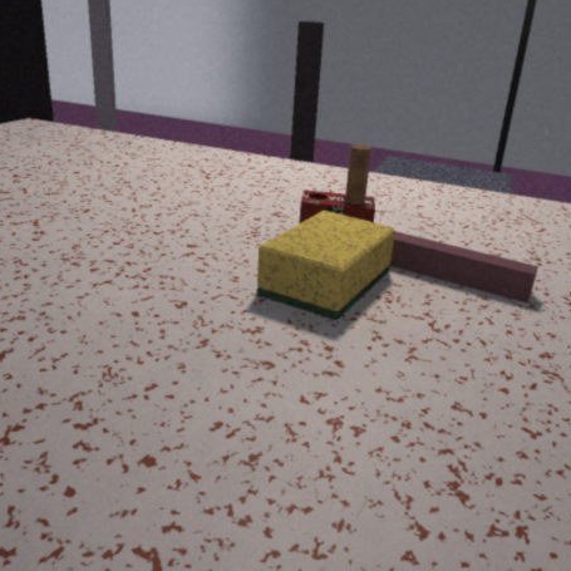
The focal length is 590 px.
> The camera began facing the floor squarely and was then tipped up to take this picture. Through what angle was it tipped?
~64 degrees
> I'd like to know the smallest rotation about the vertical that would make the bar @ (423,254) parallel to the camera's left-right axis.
~30 degrees
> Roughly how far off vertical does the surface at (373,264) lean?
~0 degrees
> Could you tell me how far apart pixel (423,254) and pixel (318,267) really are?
~12.3cm
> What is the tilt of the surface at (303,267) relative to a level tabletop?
~89 degrees
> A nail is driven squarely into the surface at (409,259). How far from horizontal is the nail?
~0 degrees
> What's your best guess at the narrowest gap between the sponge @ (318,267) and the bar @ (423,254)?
~1.1cm
